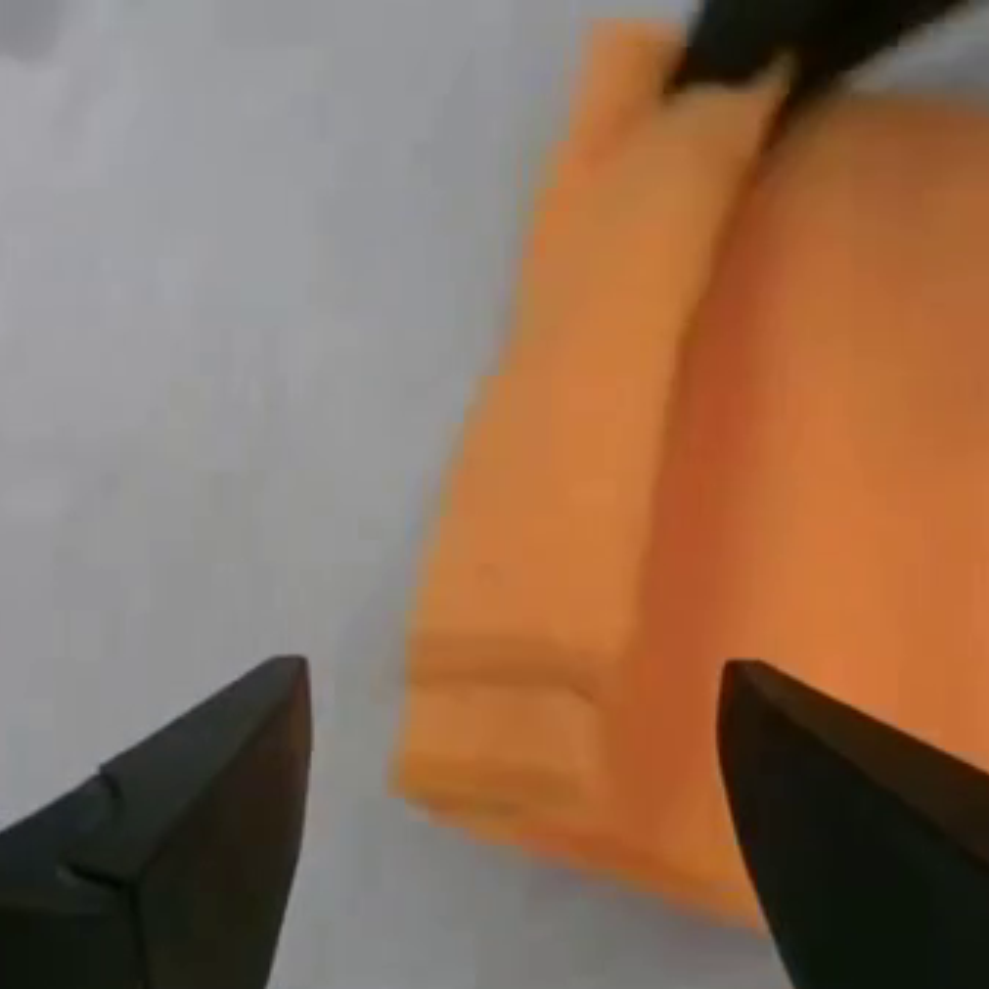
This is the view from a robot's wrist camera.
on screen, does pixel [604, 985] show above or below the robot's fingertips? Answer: Below
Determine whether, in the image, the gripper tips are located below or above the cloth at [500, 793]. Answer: Above
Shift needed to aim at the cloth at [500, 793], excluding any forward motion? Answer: Left by 0.0 inches, down by 1.2 inches
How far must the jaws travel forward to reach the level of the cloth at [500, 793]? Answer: Approx. 1.0 inches
